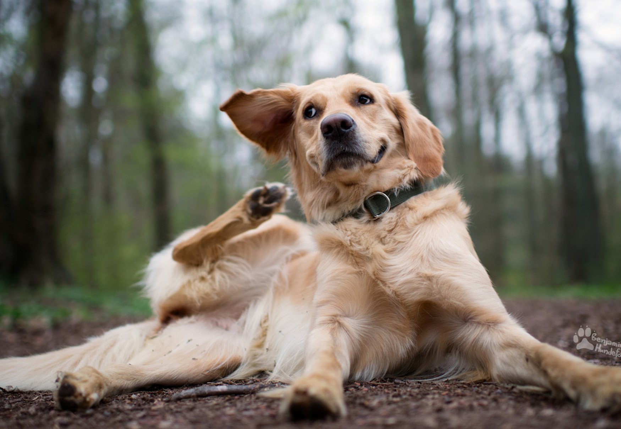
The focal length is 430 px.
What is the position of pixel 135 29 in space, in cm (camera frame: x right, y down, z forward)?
(-469, -493, 1142)

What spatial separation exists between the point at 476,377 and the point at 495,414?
660 millimetres

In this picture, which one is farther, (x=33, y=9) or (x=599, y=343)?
(x=33, y=9)

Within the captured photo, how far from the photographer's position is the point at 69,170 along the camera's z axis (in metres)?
12.2

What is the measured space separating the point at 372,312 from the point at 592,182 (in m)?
9.08

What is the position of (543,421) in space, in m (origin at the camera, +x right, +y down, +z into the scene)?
(0.76, 0.68, 1.40)

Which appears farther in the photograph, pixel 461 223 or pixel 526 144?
pixel 526 144

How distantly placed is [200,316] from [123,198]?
16194mm

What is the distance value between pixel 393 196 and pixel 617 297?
18.0 ft

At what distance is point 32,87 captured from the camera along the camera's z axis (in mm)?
7555

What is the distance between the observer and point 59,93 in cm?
766

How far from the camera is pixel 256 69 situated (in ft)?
45.1

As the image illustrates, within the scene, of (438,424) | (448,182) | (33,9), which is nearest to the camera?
(438,424)

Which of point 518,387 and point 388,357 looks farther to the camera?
point 388,357

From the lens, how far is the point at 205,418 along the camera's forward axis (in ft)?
5.38

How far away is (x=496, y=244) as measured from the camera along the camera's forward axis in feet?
48.5

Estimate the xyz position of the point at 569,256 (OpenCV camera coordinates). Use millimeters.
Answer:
(5660, 918, 9336)

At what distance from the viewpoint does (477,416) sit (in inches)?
57.6

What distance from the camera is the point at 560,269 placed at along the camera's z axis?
35.4 feet

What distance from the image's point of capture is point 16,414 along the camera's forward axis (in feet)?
6.27

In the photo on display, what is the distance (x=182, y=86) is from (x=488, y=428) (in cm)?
1318

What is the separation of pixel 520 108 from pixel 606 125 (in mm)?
2504

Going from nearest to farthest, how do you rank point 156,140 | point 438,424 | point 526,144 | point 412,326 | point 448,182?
point 438,424 → point 412,326 → point 448,182 → point 156,140 → point 526,144
